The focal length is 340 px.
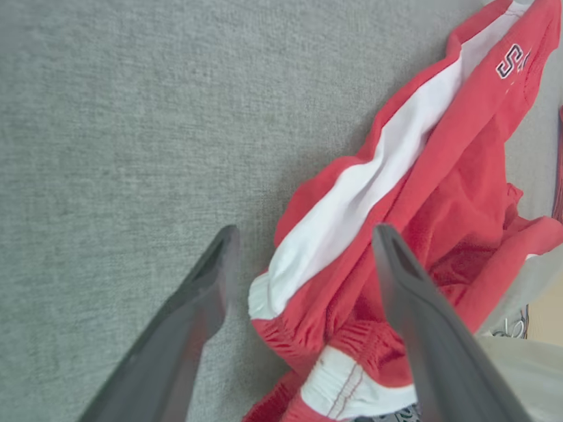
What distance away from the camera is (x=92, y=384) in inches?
5.15

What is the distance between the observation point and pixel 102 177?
0.13 m

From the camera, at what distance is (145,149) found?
0.14 meters

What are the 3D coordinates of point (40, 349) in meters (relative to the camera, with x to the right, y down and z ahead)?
(-0.087, 0.050, 0.121)

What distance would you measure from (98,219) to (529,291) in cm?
53.4

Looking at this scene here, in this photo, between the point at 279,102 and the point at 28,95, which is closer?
the point at 28,95

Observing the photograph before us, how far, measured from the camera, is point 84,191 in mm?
127

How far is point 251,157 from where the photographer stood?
168mm

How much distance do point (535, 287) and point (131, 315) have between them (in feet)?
1.76

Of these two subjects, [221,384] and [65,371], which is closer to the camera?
[65,371]

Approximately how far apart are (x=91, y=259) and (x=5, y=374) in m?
0.05

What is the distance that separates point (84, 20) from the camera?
0.13 meters

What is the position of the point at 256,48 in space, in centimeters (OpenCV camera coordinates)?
(-1.2, -8.1, 17.0)

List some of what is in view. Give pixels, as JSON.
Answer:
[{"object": "shorts", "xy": [411, 171]}]

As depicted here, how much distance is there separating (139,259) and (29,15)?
3.72 inches

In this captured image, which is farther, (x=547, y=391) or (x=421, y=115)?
(x=547, y=391)

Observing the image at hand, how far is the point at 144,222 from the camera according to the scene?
0.456 ft

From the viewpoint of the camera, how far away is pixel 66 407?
4.95 inches
